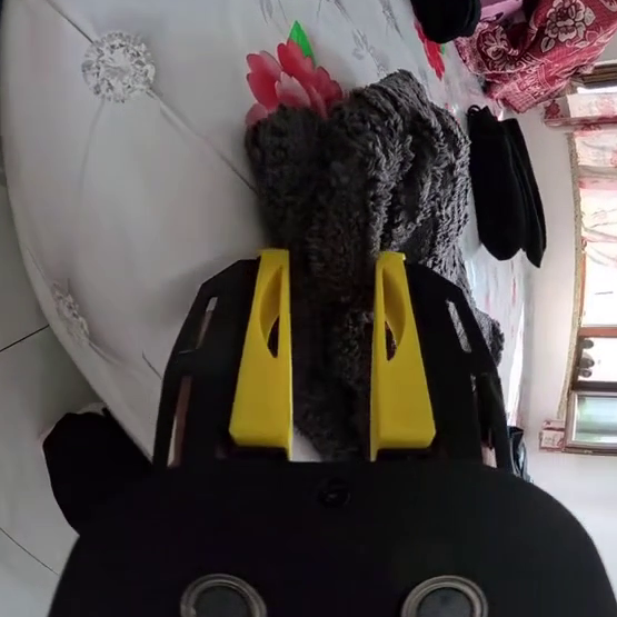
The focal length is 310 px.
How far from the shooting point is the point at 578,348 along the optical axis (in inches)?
69.44

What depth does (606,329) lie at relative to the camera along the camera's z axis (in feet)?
5.077

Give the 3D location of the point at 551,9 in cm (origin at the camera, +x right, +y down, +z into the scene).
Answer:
(57.4, -68.7, 35.7)

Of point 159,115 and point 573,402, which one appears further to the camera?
point 573,402

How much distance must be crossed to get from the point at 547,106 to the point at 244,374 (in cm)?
191.7

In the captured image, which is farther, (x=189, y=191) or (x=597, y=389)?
(x=597, y=389)

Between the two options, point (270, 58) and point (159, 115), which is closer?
point (159, 115)

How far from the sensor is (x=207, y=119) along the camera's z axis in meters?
0.127

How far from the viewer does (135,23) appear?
0.089 metres

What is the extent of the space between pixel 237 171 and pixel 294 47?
0.368ft

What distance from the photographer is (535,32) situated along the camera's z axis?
0.433 m

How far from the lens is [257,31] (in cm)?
13.9

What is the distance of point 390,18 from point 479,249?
0.489m

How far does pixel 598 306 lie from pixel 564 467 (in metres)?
1.260

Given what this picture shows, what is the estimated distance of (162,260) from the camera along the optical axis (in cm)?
12.5

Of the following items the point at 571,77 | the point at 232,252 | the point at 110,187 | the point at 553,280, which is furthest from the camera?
the point at 553,280

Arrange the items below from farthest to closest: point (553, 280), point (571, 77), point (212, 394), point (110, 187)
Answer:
1. point (553, 280)
2. point (571, 77)
3. point (110, 187)
4. point (212, 394)

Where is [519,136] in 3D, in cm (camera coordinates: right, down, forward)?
(43.0, -33.8, 47.7)

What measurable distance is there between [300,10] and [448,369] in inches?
10.05

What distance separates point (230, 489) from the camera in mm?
54

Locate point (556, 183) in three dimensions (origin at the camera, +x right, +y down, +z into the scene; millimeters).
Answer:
(1329, -619, 1246)

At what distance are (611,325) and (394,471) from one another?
2506 mm

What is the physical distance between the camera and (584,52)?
0.438 metres
